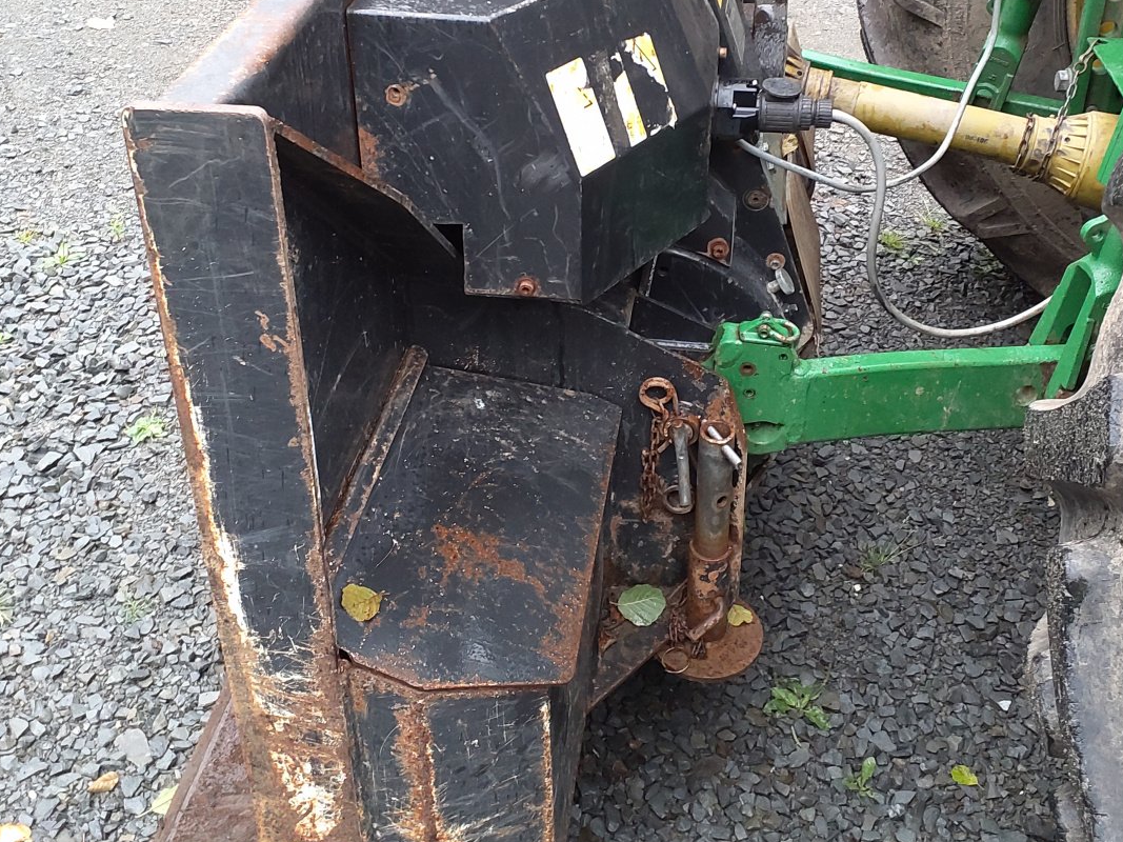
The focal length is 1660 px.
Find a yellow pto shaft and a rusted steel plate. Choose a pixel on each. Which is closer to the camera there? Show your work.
Yellow pto shaft: at (982, 134), depth ≈ 205.9 cm
Rusted steel plate: at (483, 536), depth ≈ 157.0 cm
Comparison: 157.0 < 205.9
Closer: rusted steel plate
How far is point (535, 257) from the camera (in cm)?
159.0
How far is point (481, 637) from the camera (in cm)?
151.0
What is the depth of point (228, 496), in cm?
138.9
